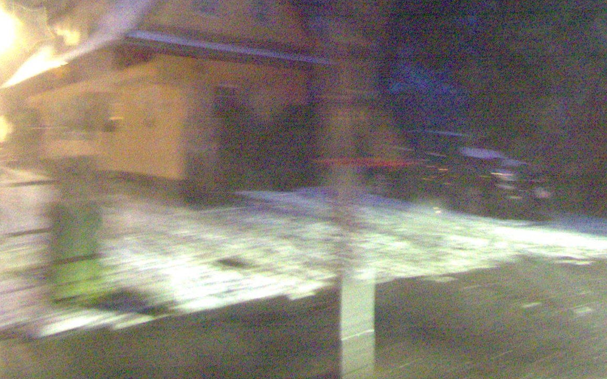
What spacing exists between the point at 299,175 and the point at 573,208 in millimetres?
6405

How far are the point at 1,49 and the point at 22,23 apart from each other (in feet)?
9.74

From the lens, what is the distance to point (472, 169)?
10586 millimetres

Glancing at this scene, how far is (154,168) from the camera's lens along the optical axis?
1548 cm

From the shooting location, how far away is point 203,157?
14.4 m

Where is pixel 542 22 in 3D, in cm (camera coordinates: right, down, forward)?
(681, -460, 1491)

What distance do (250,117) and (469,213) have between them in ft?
17.9

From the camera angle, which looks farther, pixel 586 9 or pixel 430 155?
pixel 586 9

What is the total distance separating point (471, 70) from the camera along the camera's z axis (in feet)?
63.8

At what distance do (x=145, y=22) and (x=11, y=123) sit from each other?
23.2 m

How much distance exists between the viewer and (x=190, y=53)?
44.9 feet

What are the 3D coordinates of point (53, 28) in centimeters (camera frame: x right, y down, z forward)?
(-1056, -649, 2108)

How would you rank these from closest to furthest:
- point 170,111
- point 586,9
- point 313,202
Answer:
point 313,202, point 586,9, point 170,111

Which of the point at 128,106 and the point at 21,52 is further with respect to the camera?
the point at 21,52

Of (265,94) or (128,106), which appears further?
(128,106)

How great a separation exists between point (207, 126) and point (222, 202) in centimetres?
398

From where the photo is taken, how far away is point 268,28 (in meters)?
15.6

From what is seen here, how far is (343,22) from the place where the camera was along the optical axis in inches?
131

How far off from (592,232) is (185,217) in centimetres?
700

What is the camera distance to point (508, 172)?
400 inches

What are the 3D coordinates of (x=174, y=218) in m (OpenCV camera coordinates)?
(-2.31, 0.49, 9.29)

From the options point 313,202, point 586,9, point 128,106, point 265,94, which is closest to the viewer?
point 313,202

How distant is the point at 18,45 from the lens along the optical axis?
37.7m
